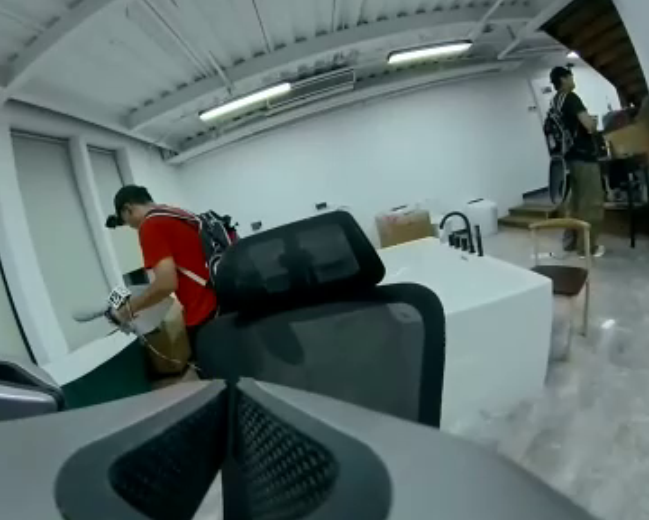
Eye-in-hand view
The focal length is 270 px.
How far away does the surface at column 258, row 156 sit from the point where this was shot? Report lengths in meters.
I'd estimate 4.093 meters.
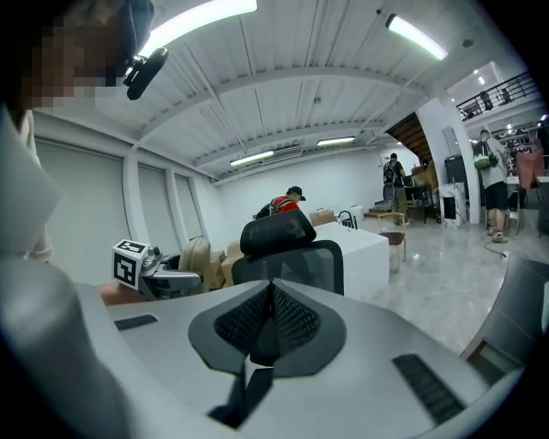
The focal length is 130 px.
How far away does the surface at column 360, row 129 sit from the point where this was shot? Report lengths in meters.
I'd estimate 2.791 meters.
